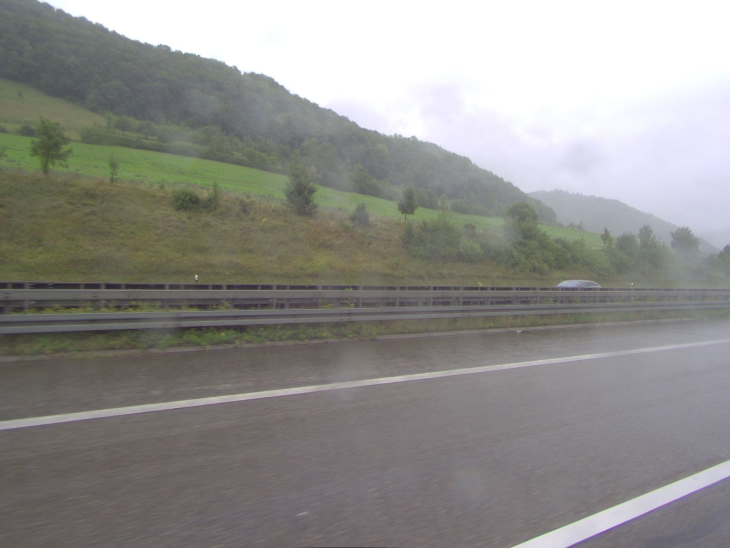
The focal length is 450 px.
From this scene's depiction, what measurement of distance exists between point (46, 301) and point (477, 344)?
35.5 feet

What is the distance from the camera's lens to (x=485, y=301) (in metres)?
14.1

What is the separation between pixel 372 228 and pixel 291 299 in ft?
120

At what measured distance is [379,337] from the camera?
11.5 metres

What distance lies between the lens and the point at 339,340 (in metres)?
10.8

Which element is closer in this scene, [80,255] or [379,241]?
[80,255]

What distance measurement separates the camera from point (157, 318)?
29.0 ft

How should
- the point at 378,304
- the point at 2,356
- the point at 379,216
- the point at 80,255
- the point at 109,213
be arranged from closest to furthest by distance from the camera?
the point at 2,356
the point at 378,304
the point at 80,255
the point at 109,213
the point at 379,216

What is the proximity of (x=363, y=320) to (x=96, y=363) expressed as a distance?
5982mm

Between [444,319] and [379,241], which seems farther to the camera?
[379,241]

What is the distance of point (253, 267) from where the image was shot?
109ft

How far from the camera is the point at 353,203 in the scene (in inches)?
1947

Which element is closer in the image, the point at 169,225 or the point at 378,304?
the point at 378,304

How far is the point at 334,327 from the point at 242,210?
33782 millimetres

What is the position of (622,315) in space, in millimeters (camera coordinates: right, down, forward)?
(9931, 1545, 17712)

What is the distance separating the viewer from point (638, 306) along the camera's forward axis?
18.5m

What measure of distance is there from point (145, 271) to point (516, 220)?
152ft

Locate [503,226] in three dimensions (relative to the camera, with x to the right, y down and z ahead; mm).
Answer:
(17109, -5644, 56314)

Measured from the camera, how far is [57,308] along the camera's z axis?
8.44 m

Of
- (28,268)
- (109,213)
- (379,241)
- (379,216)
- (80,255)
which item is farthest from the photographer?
(379,216)

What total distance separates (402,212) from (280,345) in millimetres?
44356

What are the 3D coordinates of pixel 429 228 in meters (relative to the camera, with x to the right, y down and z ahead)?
(6.65, -4.53, 46.78)

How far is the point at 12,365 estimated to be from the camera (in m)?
7.49
